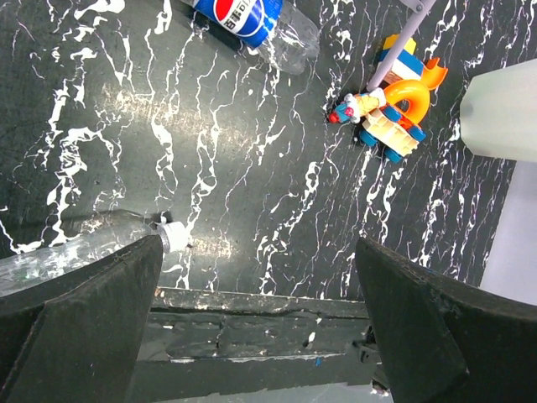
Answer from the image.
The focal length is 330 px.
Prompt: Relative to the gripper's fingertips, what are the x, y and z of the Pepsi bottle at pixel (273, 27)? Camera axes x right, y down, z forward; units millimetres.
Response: [13, -207, 200]

